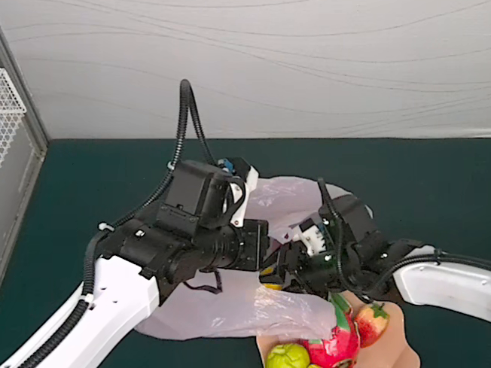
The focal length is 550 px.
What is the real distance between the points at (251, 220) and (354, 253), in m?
0.150
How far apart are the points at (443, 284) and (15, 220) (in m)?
0.926
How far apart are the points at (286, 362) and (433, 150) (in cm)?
64.4
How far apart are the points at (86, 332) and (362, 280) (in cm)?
37.4
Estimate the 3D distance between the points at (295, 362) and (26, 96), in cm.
79.5
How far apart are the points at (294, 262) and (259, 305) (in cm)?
9.1
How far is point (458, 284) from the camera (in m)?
0.608
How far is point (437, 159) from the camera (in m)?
1.231
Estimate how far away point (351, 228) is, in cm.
74.5
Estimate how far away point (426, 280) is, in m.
0.659
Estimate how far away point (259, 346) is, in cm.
86.4
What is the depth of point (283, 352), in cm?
83.3
